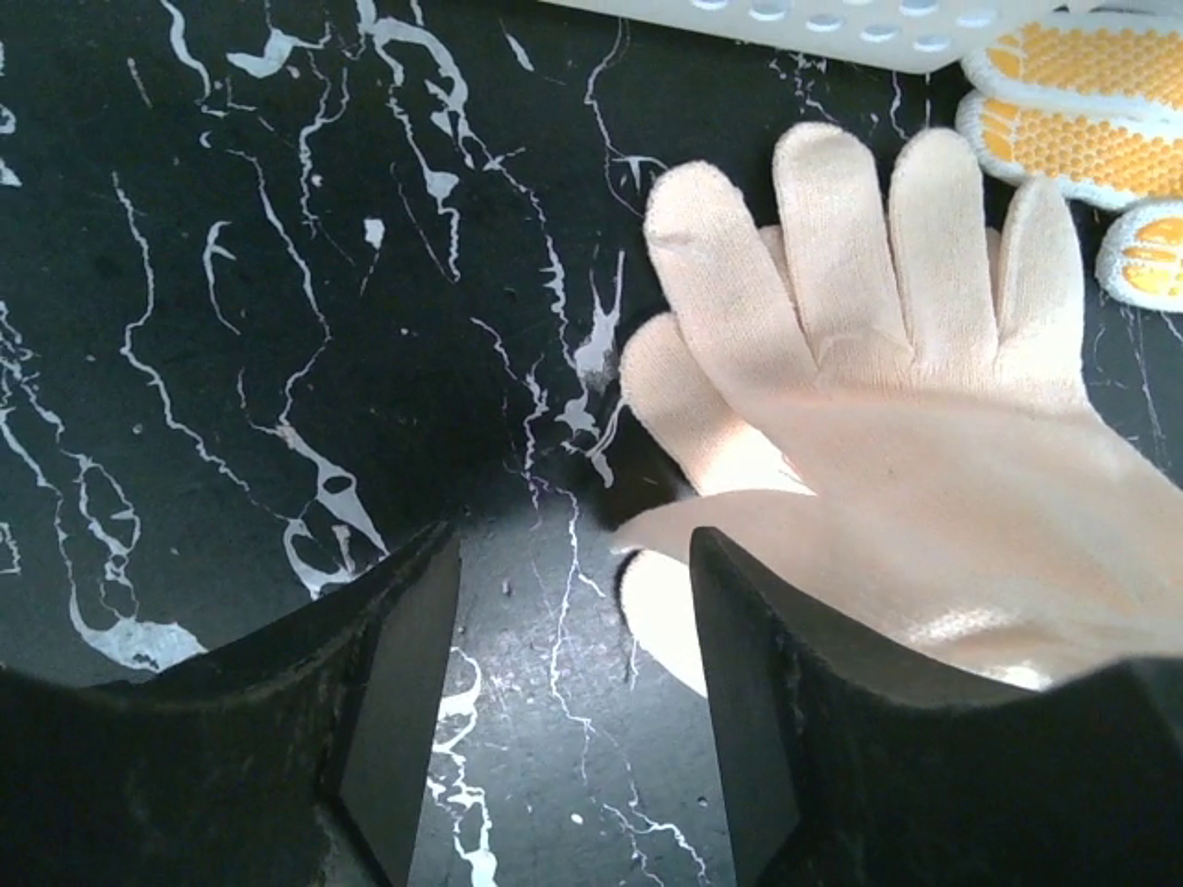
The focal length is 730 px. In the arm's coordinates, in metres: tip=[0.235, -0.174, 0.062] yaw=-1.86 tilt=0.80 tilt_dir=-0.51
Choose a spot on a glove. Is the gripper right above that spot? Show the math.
Glove: pixel (869, 401)
Spot straight below the gripper: (533, 500)
Gap right in the image: about 0.086 m
Gap up in the image: about 0.028 m
Image right, in the arm's axes = (cos(yaw), sin(yaw)) = (cos(-1.86), sin(-1.86)) = (-0.285, -0.958)
Image up, in the arm's axes = (-sin(yaw), cos(yaw)) = (0.958, -0.285)
Move = gap right * image right + gap up * image up = 0.086 * (-0.285, -0.958) + 0.028 * (0.958, -0.285) = (0.002, -0.090) m
New position = tip + move = (0.235, -0.174) + (0.002, -0.090) = (0.237, -0.264) m
Length of the move = sqrt(0.002^2 + (-0.090)^2) = 0.090 m
Lined up (within 0.02 m)? 0.090 >= 0.02, so no
